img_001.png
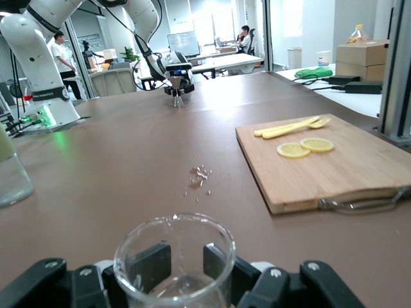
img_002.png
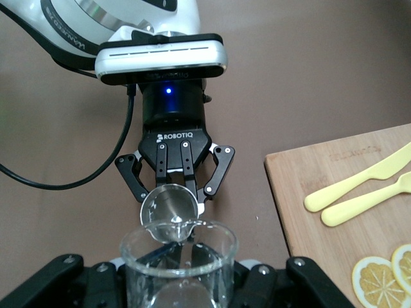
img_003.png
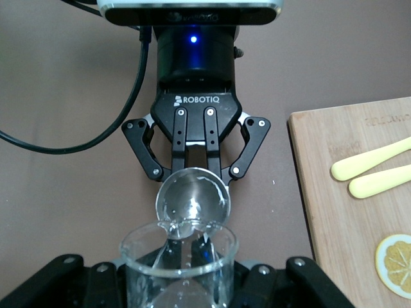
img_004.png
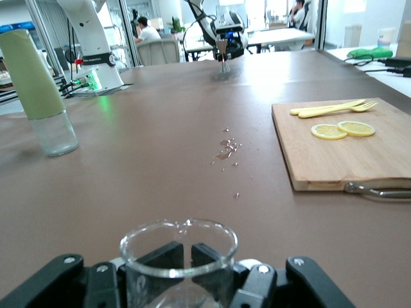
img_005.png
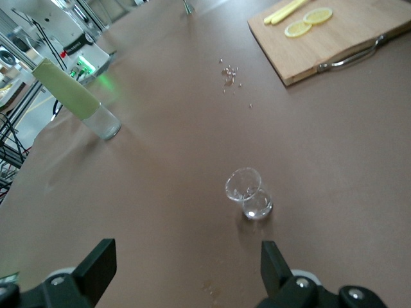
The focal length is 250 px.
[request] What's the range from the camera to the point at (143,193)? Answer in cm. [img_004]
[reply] 36.0 centimetres
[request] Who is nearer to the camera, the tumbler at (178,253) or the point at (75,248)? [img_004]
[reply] The tumbler at (178,253)
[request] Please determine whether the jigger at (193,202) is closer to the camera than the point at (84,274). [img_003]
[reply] No
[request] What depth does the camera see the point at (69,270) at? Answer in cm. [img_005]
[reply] 45.3 centimetres
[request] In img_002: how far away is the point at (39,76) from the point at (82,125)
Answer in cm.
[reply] 18.9 centimetres
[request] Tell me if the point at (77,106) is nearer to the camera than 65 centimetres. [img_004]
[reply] No
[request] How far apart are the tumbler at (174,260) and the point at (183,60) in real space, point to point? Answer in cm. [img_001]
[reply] 107.1 centimetres
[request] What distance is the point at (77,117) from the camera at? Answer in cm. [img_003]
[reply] 36.3 centimetres
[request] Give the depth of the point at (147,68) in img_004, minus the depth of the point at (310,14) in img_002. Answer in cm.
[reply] 108.6 centimetres
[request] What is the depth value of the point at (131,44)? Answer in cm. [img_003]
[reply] 38.9 centimetres
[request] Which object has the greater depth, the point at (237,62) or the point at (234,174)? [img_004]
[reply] The point at (237,62)
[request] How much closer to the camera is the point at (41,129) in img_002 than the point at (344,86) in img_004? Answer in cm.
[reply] 26.6 centimetres
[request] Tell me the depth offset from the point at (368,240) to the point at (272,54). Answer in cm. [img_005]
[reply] 26.3 centimetres
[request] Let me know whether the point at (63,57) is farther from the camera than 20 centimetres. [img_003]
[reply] Yes
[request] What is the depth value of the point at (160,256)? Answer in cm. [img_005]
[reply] 37.8 centimetres
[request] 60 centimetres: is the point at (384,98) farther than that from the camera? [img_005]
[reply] No
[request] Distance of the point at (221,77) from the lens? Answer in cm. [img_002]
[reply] 44.8 centimetres
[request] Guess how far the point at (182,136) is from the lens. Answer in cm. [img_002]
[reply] 24.3 centimetres
